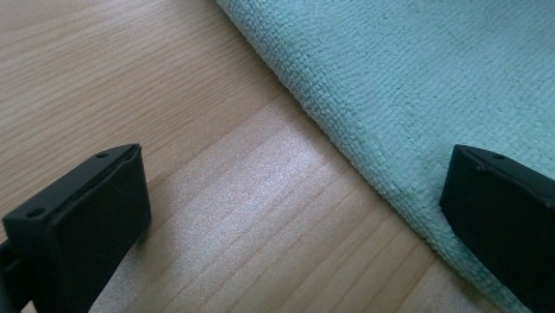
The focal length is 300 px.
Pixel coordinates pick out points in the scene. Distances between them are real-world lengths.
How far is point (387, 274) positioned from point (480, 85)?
0.244ft

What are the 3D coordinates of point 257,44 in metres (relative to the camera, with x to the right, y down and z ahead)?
(-0.007, -0.038, 0.104)

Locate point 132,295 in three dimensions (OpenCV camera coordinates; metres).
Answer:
(-0.042, 0.040, 0.086)

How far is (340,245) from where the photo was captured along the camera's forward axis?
9.3cm

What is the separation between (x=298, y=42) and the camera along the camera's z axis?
99 millimetres

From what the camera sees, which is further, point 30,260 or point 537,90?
point 537,90

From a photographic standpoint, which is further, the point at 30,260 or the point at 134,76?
the point at 134,76

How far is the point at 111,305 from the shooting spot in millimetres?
85

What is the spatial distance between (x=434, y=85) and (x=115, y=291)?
0.12m

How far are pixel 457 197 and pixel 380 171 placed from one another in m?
0.02

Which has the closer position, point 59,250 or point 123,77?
point 59,250

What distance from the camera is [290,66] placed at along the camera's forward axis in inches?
3.93

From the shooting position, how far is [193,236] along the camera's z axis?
0.09m

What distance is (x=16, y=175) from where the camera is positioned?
99 millimetres

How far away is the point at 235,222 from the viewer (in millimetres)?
95

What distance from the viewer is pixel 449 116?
0.333 ft

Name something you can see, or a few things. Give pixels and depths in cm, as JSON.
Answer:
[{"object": "cloth", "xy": [427, 70], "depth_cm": 10.9}]
